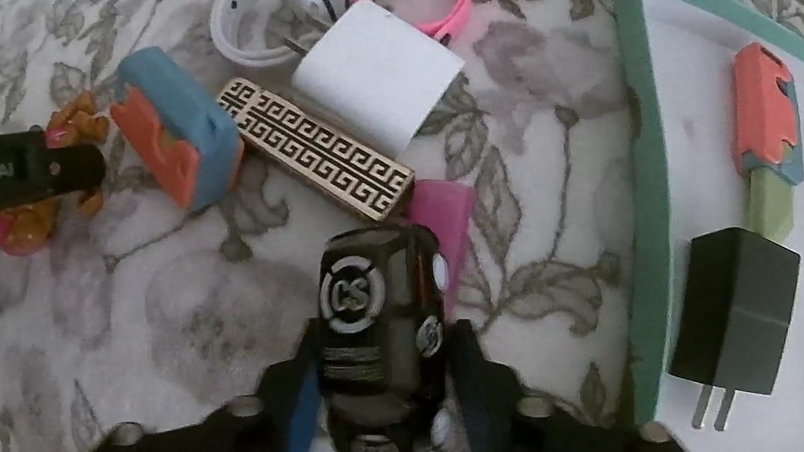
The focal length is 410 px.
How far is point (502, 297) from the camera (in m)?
0.128
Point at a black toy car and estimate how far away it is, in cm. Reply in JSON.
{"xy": [383, 364], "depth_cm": 9.1}
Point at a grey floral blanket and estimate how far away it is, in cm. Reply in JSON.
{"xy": [153, 313], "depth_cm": 13.6}
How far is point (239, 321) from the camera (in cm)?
13.3
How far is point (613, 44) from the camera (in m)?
0.148
